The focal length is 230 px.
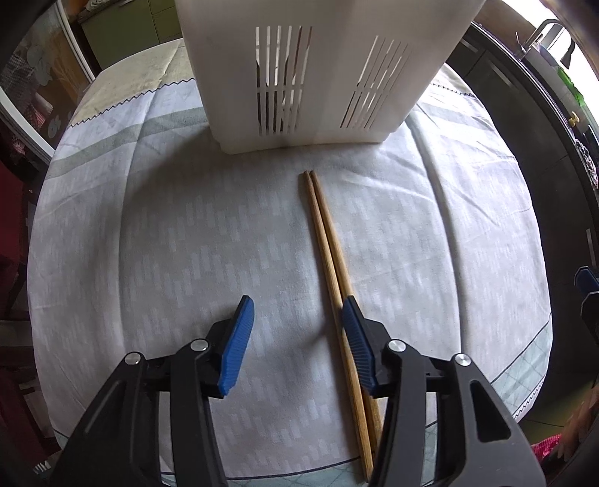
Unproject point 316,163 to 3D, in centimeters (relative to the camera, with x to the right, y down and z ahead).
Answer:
(1.4, -5.8, 15.5)

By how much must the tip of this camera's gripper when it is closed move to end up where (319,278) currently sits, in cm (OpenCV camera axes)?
(1.3, -1.5, 0.6)

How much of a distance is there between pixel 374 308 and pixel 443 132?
0.639ft

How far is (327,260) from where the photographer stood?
137mm

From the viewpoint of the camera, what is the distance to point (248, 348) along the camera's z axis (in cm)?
12.3

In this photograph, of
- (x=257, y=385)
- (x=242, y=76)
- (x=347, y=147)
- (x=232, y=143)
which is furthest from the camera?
(x=347, y=147)

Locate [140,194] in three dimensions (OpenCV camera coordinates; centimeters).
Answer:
(-11.5, -3.7, 13.8)

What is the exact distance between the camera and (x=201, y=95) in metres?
0.094

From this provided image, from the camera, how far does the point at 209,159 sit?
14.9cm

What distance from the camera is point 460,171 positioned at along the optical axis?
0.568 ft

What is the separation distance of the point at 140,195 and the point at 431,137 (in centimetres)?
25.7

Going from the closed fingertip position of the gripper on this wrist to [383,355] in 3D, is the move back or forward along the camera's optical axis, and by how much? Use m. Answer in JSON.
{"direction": "back", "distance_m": 0.057}

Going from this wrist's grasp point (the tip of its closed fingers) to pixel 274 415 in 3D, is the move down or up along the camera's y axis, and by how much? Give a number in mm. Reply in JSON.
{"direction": "down", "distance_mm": 70}

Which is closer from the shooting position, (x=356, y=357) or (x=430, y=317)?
(x=356, y=357)

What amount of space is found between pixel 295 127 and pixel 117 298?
166mm

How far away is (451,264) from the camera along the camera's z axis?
0.487 feet

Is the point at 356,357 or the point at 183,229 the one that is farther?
the point at 183,229

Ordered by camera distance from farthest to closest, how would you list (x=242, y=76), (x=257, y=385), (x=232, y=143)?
(x=232, y=143), (x=257, y=385), (x=242, y=76)

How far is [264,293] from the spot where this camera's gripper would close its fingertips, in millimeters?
20

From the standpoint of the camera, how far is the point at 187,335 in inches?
4.73

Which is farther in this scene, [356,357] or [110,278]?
[110,278]

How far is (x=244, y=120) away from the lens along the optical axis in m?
0.119

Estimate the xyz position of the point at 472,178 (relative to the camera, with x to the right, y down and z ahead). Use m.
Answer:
(0.173, -0.066, 0.174)

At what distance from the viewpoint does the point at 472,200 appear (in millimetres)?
167

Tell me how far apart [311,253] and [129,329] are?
0.132 meters

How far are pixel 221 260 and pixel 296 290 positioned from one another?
48 mm

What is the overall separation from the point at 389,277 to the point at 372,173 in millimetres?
76
